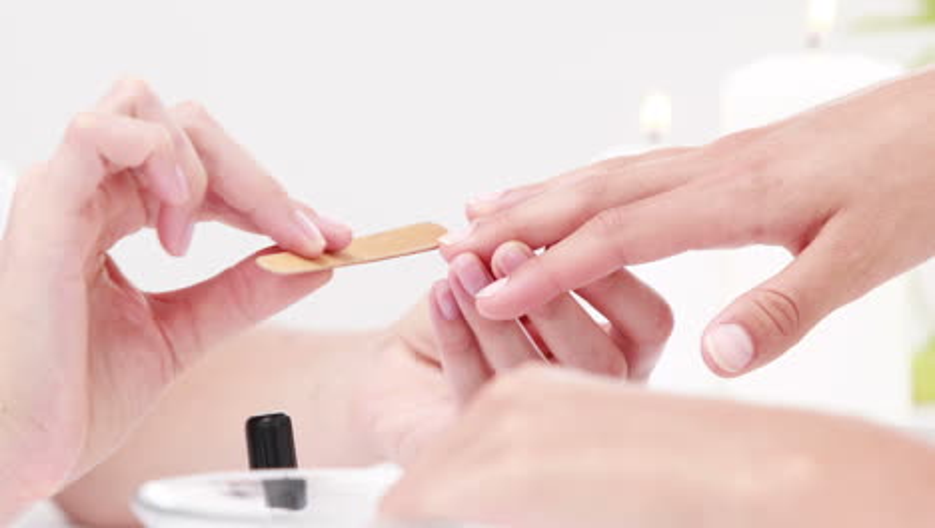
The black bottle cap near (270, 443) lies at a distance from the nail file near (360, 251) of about 134 millimetres.
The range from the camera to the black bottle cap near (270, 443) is 776 millimetres.
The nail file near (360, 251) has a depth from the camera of 888 millimetres.
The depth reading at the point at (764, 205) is 822 millimetres.
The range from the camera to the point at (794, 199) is 819 millimetres.
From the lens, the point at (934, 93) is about 847 millimetres away.
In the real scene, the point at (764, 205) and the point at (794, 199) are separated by 12 millimetres, point to point.
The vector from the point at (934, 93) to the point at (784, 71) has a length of 379 millimetres.
